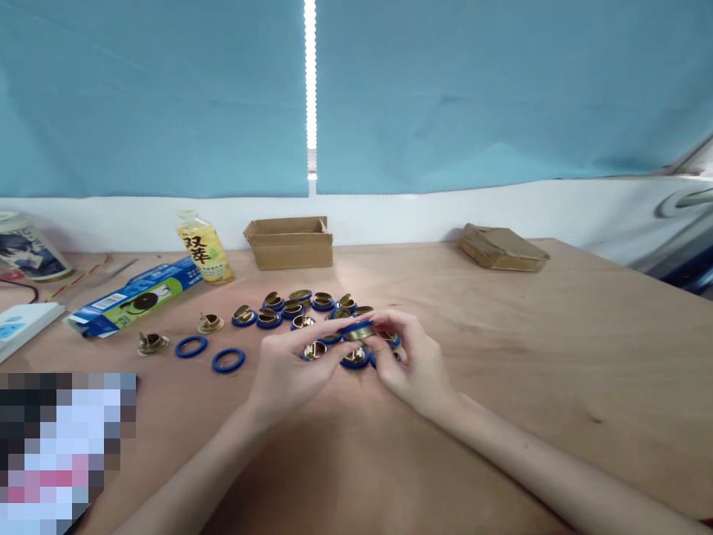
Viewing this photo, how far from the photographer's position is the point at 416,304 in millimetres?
446

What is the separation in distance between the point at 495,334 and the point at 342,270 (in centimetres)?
31.8

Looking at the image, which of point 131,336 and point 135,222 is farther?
point 135,222

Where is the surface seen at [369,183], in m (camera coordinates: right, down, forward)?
(0.027, -0.252, 0.529)

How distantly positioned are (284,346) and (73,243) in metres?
0.741

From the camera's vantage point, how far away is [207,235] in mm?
390

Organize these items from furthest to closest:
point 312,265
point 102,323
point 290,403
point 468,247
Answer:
point 468,247 → point 312,265 → point 102,323 → point 290,403

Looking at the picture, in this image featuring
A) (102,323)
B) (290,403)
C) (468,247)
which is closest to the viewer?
(290,403)

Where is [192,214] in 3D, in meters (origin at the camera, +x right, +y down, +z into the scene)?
(-0.287, -0.121, 0.373)

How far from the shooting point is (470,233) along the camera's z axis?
0.613 m

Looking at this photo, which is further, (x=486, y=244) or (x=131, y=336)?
(x=486, y=244)

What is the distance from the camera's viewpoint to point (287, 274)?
0.524 metres

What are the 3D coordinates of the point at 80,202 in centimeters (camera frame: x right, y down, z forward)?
(-63.4, -19.8, 45.8)

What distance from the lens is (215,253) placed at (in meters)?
0.420

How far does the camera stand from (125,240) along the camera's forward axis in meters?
0.558

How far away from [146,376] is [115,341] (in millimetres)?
113

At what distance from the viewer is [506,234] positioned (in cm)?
62.6

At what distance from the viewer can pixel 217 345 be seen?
334 millimetres

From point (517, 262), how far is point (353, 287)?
1.175 ft

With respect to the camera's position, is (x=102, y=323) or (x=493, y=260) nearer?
(x=102, y=323)

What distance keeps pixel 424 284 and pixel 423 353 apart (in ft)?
0.986

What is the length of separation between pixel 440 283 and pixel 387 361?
318 mm

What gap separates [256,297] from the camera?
1.484 feet
